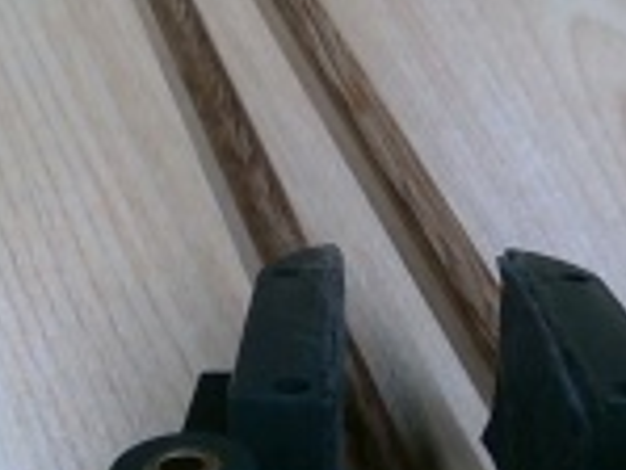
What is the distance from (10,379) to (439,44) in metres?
0.080

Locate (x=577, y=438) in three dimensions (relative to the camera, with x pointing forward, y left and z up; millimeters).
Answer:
(71, -21, -16)

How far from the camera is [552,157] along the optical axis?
0.440 feet

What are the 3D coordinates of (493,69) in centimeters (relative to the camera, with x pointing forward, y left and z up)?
(14.1, -2.8, 2.5)

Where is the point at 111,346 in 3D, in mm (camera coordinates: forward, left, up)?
(119, 26, -15)

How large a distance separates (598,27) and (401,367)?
0.217 feet

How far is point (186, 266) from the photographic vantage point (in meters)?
0.125

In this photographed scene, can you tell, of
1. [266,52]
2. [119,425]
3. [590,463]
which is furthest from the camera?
[266,52]

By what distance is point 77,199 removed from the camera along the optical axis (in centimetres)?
12.9

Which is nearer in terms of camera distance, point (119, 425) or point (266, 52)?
point (119, 425)

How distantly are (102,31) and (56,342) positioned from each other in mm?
51

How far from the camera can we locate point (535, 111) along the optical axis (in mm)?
138

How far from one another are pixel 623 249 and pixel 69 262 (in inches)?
3.02

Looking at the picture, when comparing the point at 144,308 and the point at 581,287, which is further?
the point at 144,308

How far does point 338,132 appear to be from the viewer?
0.444 ft

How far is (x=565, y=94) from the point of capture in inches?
5.49

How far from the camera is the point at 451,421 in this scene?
0.116 m

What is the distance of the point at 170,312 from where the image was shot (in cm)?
12.2

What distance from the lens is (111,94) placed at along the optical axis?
5.41 inches

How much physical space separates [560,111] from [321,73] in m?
0.037

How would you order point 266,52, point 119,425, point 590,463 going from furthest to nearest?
point 266,52, point 119,425, point 590,463

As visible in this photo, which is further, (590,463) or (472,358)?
(472,358)

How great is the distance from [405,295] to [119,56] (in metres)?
0.057
